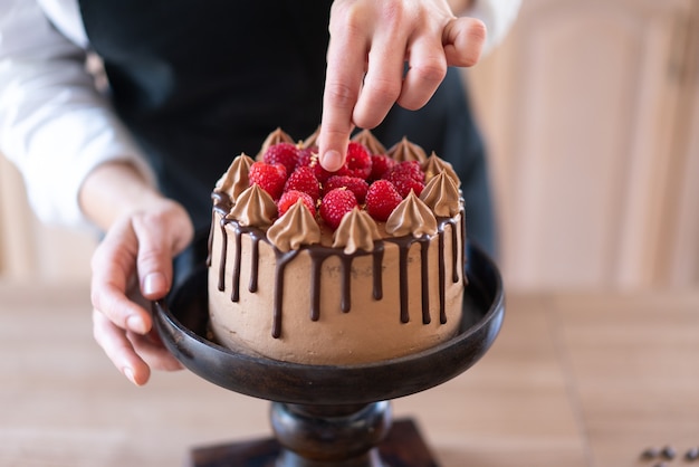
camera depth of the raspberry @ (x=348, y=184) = 62.7 cm
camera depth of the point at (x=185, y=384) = 83.2 cm
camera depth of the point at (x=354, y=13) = 59.1 cm
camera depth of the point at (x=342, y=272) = 59.1 cm
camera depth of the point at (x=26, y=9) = 78.4 cm
